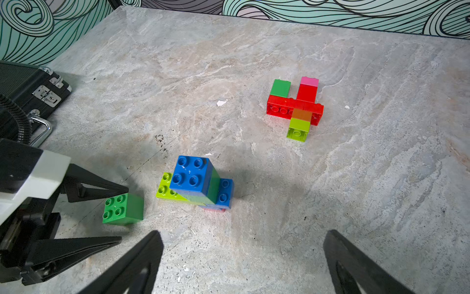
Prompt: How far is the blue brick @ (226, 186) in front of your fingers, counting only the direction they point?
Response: approx. 4.1 in

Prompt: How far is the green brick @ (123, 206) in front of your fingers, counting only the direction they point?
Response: approx. 4.4 in

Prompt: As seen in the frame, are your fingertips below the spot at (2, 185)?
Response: yes

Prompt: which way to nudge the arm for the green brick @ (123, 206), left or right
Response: left

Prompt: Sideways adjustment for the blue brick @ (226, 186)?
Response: 0.7 in to the left

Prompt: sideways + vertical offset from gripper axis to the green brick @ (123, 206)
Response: 6.6 in to the left, then 3.6 in down

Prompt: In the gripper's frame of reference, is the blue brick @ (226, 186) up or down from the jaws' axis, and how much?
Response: 1.9 in down

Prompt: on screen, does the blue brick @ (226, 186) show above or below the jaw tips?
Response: above

